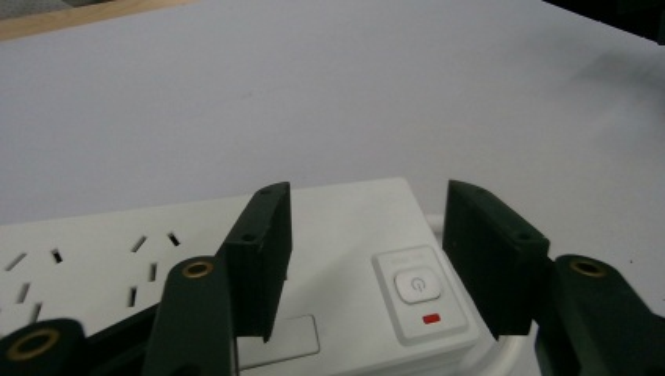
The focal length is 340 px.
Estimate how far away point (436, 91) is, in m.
0.278
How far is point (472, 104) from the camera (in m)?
0.270
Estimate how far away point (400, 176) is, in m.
0.213
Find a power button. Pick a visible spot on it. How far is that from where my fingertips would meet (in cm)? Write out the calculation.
Where the fingertips would meet: at (361, 210), depth ≈ 11.4 cm
Power button: at (416, 281), depth ≈ 13.8 cm
Forward = object depth - fingertip depth = 13.8 - 11.4 = 2.4 cm
Right of the fingertips ≈ 2.4 cm
Down from the fingertips ≈ 3.0 cm
Total distance = √(forward² + right² + down²) = √(2.4² + 2.4² + 3.0²) = 4.5 cm
